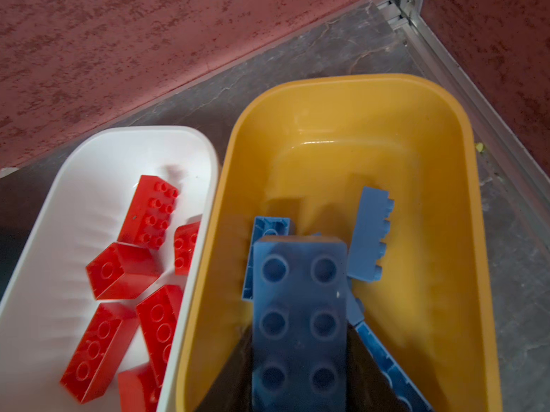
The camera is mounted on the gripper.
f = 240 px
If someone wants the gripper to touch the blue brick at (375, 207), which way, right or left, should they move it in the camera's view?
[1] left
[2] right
2

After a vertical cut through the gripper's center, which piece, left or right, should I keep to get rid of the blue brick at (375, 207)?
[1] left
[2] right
1

